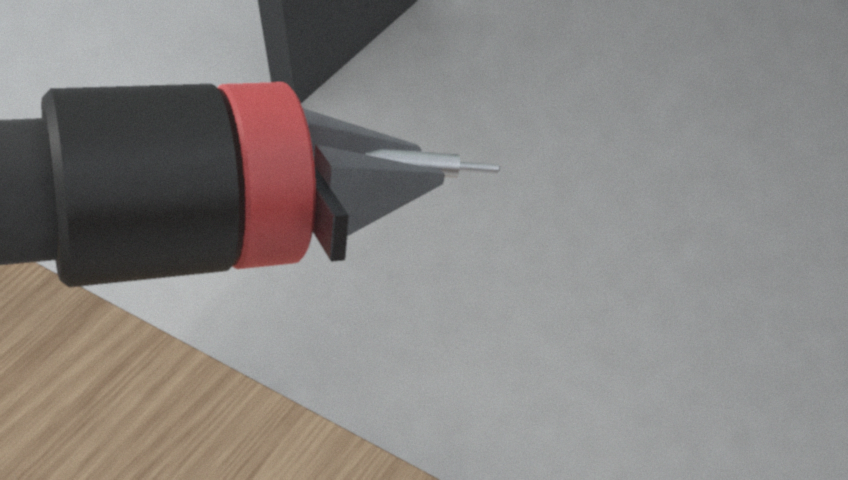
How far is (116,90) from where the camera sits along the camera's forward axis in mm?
357

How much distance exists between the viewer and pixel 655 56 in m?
2.636

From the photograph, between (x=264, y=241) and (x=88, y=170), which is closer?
(x=88, y=170)

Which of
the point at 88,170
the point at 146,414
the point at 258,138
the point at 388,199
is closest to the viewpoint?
the point at 88,170

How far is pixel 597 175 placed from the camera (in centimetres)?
231.1

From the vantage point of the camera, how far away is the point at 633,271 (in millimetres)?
2096

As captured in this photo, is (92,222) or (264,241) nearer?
(92,222)

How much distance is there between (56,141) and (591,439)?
1588mm

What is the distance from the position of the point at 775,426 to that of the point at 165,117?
1.689 meters

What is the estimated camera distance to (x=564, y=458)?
5.846 ft

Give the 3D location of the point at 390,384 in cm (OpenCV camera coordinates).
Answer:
(-6.5, 27.8, 190.6)

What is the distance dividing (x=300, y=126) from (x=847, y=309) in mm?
1886

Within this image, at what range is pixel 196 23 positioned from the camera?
280.0cm

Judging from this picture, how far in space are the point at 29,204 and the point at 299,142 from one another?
0.095 meters

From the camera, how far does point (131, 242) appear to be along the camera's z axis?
345 millimetres

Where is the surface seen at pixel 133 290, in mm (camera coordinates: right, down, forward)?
(-615, 107, 2093)

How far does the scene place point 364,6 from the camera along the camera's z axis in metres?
2.612

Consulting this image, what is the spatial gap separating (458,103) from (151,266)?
219.4cm

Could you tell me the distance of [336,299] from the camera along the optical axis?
81.15 inches

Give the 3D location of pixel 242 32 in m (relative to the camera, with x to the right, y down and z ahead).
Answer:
(-0.507, -0.580, 2.763)

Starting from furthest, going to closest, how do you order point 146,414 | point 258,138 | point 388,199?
point 146,414 → point 388,199 → point 258,138

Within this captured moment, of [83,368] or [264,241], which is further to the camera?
[83,368]

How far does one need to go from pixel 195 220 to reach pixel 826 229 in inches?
81.07
